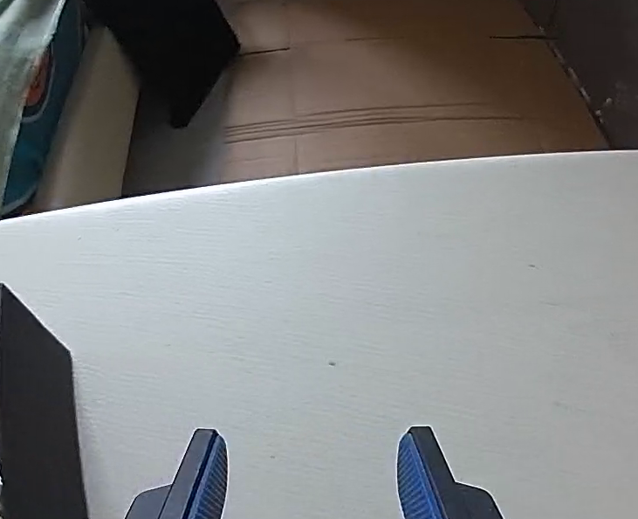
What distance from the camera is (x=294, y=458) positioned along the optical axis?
0.18 metres

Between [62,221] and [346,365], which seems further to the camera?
[62,221]

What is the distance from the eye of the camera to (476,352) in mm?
201

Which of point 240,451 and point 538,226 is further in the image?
point 538,226

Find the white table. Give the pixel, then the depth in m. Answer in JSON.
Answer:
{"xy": [389, 320], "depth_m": 0.212}

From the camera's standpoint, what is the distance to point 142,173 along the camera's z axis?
2.950 feet

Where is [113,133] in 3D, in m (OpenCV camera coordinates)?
(-0.289, -0.184, 0.713)

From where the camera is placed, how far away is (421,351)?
0.667ft

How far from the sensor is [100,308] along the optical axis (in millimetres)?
226

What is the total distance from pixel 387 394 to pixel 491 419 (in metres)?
0.04

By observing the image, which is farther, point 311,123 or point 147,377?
point 311,123

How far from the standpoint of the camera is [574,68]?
3.072ft

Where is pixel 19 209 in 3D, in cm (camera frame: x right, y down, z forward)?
(-30.2, -5.6, 48.4)

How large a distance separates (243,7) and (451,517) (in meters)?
1.30

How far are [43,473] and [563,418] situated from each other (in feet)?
0.62

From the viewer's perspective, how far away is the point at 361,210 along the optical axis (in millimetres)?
243

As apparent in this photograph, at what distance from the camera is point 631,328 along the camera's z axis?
0.647 ft

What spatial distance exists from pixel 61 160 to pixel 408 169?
451mm
